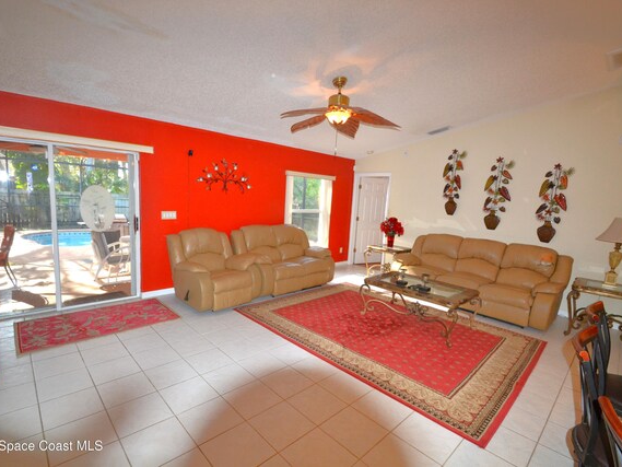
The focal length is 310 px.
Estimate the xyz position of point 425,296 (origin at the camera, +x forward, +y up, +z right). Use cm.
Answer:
(337, -69, 124)

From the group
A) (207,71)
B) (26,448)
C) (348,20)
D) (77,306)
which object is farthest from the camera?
(77,306)

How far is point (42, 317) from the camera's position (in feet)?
11.1

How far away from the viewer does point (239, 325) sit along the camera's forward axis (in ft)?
11.6

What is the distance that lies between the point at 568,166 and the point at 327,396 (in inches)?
177

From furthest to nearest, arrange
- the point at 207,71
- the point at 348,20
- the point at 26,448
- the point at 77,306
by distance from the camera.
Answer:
the point at 77,306, the point at 207,71, the point at 348,20, the point at 26,448

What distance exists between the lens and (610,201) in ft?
13.3

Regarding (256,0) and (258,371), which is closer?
(256,0)

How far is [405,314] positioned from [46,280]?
15.5 feet

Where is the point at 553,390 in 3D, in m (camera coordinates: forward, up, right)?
(2.61, -1.30, 2.00)

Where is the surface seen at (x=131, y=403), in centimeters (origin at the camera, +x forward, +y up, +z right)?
(215, -120, -127)

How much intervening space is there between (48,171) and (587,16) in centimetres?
523

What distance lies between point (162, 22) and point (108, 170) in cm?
227

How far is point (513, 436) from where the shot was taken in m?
2.06

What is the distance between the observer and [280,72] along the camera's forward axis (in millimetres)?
3020

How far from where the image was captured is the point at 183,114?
3892mm

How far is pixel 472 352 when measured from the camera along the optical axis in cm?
317

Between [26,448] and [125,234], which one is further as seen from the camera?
[125,234]

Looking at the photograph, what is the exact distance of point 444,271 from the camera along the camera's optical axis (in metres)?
4.71

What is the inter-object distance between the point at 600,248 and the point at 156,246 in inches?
234

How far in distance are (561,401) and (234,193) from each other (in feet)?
14.7

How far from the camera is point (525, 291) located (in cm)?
393

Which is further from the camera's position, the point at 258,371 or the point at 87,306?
the point at 87,306
